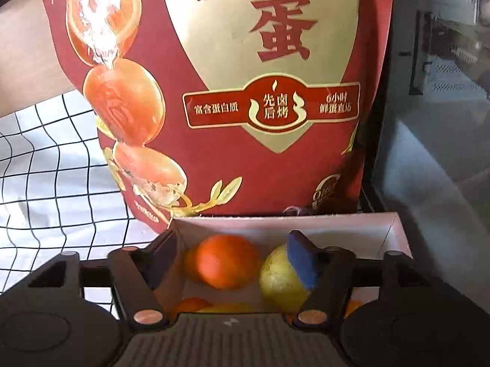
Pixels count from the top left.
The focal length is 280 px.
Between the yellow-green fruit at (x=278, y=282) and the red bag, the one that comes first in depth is the red bag.
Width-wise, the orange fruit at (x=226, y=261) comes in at 2.0 inches.
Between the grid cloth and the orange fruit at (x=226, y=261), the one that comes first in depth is the orange fruit.
